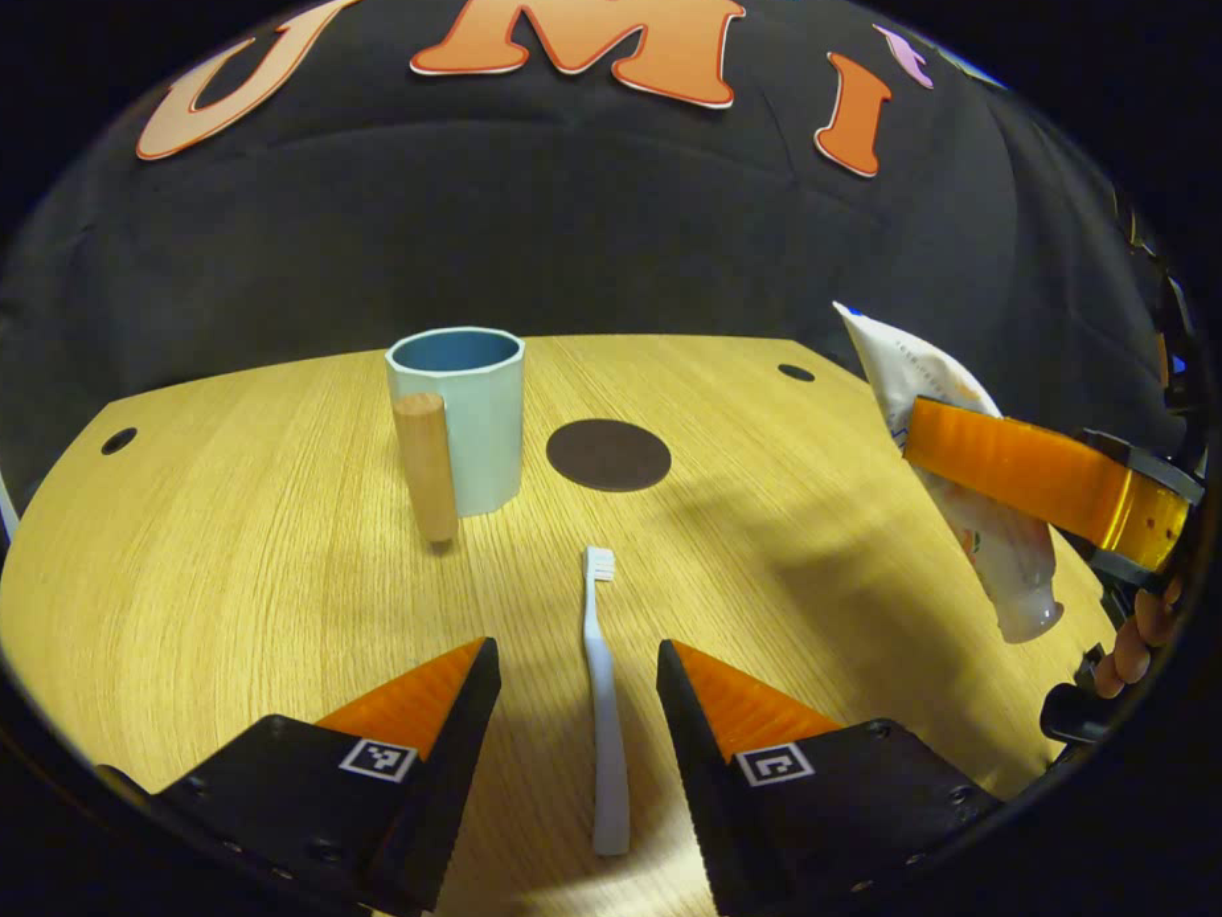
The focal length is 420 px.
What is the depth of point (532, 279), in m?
0.331
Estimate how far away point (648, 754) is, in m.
0.112
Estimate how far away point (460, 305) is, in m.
0.330
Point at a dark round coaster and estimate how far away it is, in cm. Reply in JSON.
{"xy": [609, 455], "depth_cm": 24.6}
